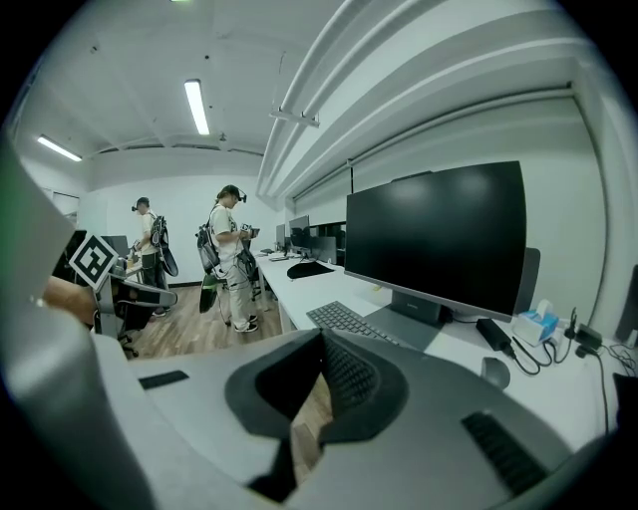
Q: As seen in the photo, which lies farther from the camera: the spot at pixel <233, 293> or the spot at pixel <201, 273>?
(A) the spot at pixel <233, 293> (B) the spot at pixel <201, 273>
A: B
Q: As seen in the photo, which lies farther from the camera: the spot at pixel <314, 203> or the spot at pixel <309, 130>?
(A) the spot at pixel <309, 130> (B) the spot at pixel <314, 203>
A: B
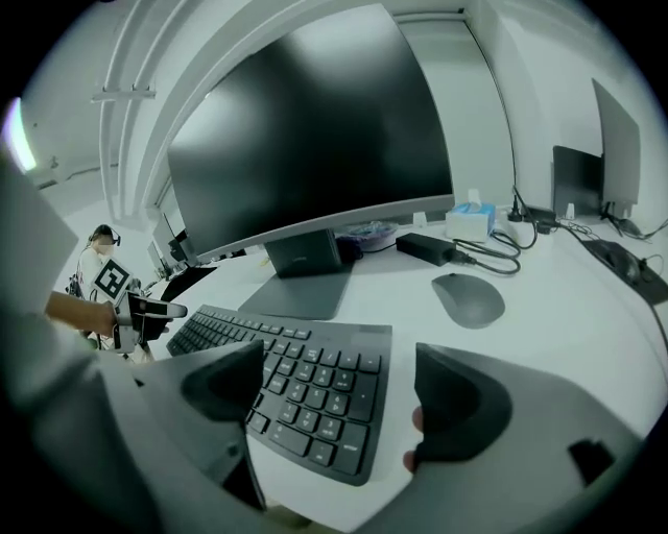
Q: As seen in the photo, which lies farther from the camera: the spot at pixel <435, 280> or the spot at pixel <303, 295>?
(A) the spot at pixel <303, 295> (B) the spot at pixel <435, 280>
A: A
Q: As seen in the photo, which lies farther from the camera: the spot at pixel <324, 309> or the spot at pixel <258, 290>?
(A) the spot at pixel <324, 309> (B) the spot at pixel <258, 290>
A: B
